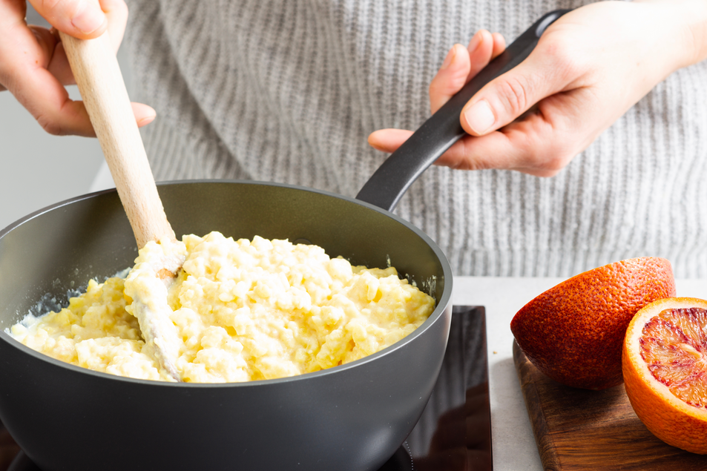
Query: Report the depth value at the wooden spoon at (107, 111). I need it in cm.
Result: 63.2
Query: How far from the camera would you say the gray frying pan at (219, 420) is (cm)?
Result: 49.5
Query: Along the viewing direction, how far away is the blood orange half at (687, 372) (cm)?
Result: 59.6
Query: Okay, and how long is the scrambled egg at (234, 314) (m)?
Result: 0.185
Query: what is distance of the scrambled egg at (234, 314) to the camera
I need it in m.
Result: 0.576
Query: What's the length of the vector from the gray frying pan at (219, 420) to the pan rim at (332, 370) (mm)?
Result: 46
